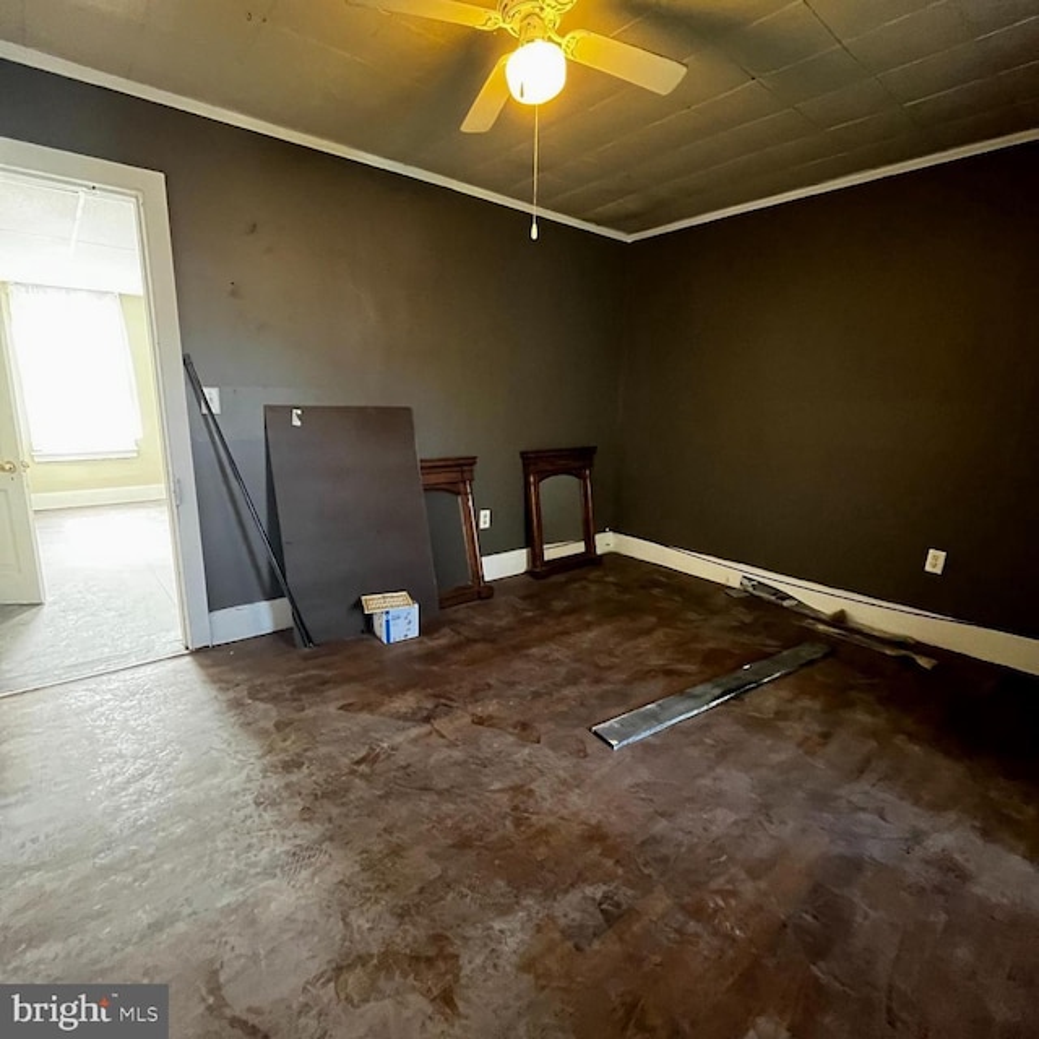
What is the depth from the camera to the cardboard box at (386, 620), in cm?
297.9
